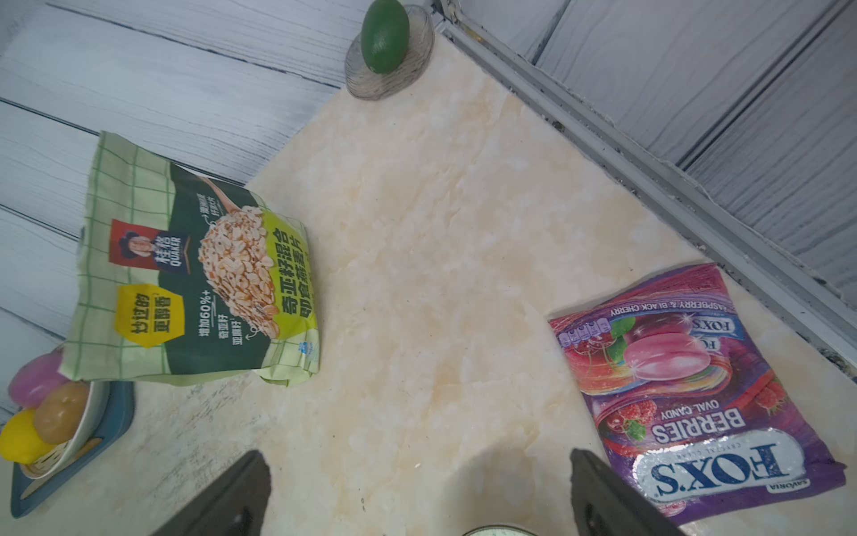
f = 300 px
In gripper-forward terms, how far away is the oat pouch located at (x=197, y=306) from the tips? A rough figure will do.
16 centimetres.
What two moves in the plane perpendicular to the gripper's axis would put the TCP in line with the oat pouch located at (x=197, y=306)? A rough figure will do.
Left by 20 centimetres, then down by 4 centimetres.
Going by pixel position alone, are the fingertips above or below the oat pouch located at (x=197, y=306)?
Below.
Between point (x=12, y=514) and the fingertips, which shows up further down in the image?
Point (x=12, y=514).
